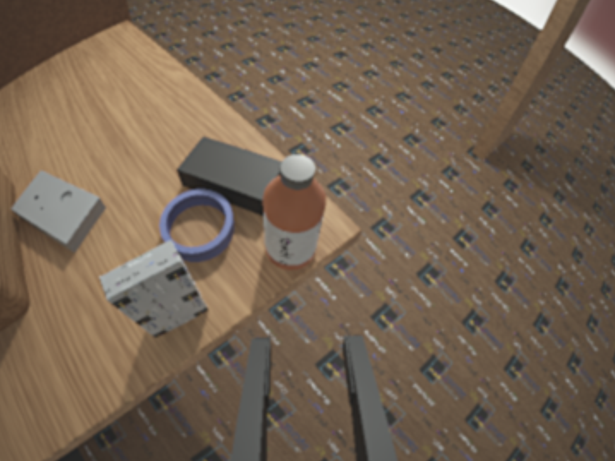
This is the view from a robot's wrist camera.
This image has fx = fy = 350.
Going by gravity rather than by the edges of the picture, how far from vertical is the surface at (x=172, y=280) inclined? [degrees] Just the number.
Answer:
0
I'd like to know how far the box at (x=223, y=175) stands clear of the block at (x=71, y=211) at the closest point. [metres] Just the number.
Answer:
0.12
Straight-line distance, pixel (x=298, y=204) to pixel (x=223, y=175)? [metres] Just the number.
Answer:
0.16
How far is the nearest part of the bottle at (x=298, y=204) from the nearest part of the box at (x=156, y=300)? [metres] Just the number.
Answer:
0.09
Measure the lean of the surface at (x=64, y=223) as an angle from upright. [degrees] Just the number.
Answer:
90
